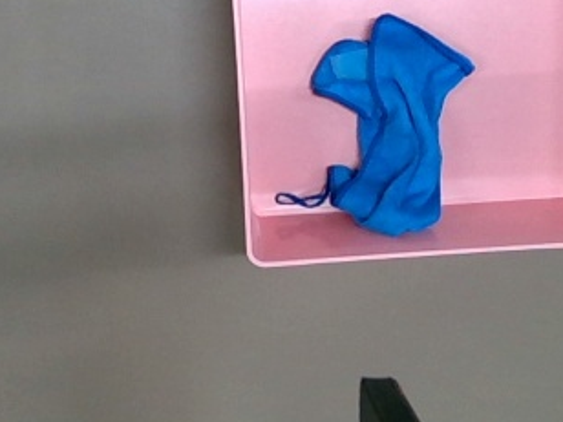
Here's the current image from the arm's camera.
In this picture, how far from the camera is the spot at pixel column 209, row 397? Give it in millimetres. 703 millimetres
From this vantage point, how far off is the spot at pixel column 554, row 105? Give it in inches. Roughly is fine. 26 inches
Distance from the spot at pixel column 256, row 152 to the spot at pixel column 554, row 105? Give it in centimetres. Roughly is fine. 27 centimetres
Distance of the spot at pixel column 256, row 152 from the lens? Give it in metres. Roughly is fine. 0.64 metres
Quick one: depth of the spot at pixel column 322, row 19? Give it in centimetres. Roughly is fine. 61 centimetres
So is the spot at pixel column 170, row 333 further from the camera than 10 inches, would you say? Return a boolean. True
